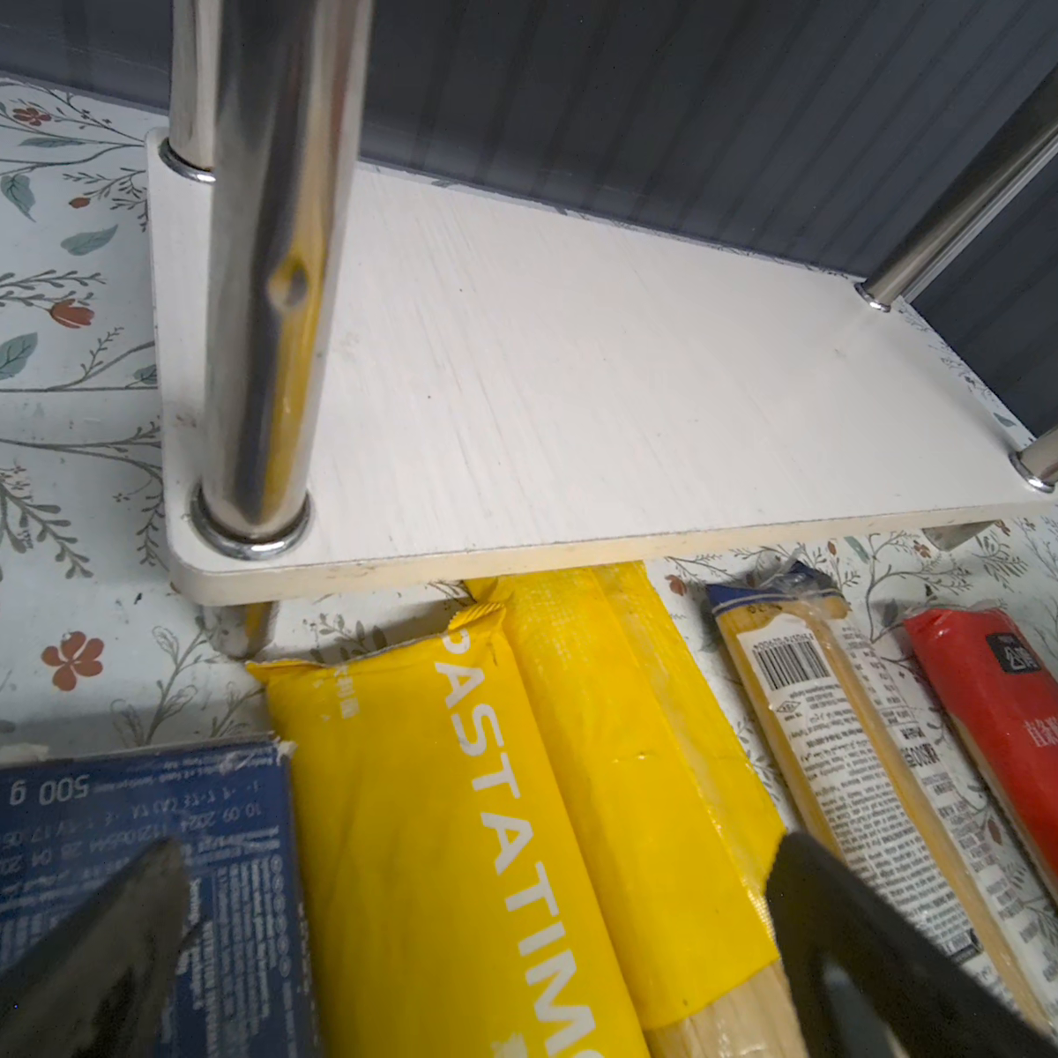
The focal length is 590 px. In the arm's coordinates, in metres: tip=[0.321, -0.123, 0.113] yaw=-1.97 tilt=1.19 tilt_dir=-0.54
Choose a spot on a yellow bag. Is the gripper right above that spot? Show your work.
Yellow bag: at (463, 949)
Going straight down, the gripper lands at: (377, 933)
Offset right in the image ≈ 0.022 m
Offset up in the image ≈ -0.003 m
Image right, in the arm's axes = (cos(yaw), sin(yaw)) = (cos(-1.97), sin(-1.97)) = (-0.389, -0.921)
Image up, in the arm's axes = (-sin(yaw), cos(yaw)) = (0.921, -0.389)
Move = offset right · image right + offset up · image up = 0.022 · (-0.389, -0.921) + (-0.003) · (0.921, -0.389) = (-0.011, -0.019) m
Target = tip + move = (0.321, -0.123) + (-0.011, -0.019) = (0.310, -0.142) m
Distance to move = √((-0.011)² + (-0.019)²) = 0.022 m
Lined up (within 0.02 m)? 0.022 ≥ 0.02, so no
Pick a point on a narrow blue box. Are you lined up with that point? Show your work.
Narrow blue box: at (57, 821)
Going straight down, the gripper lands at: (377, 933)
Offset right in the image ≈ -0.076 m
Offset up in the image ≈ 0.016 m
Image right, in the arm's axes = (cos(yaw), sin(yaw)) = (cos(-1.97), sin(-1.97)) = (-0.389, -0.921)
Image up, in the arm's axes = (-sin(yaw), cos(yaw)) = (0.921, -0.389)
Move = offset right · image right + offset up · image up = -0.076 · (-0.389, -0.921) + 0.016 · (0.921, -0.389) = (0.044, 0.064) m
Target = tip + move = (0.321, -0.123) + (0.044, 0.064) = (0.365, -0.059) m
Distance to move = √(0.044² + 0.064²) = 0.078 m
Lined up (within 0.02 m)? 0.078 ≥ 0.02, so no
